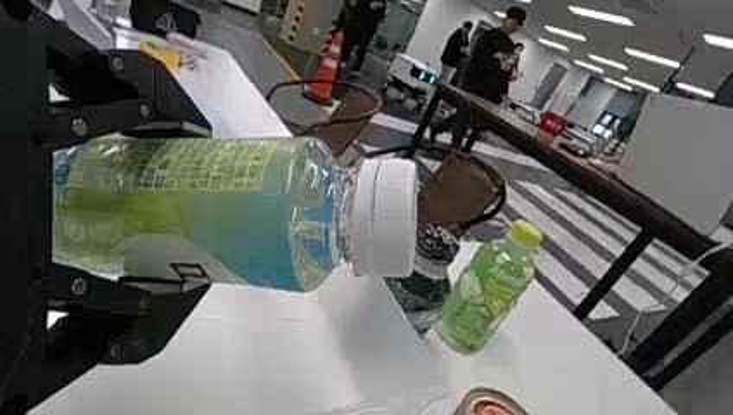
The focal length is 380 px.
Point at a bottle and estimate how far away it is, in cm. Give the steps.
Location: (497, 275)
Edges: (467, 268), (515, 302)
Size in the image = √((515 - 467)² + (302 - 268)²) = 59 px
Actual size ≈ 5.7 cm
Depth = focal length · actual size / size in the image = 380 · 5.7 / 59 = 36.7 cm
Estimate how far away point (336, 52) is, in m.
4.024
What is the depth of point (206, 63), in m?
1.367
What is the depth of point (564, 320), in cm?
54.5
